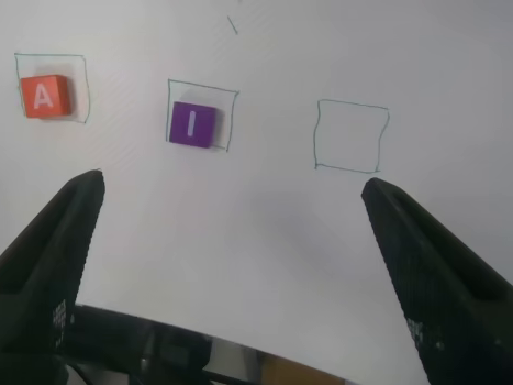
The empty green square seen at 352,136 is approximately 4.9 cm in width.
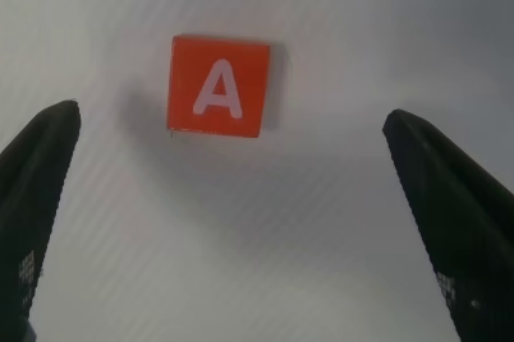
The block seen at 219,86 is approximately 3.0 cm in width.
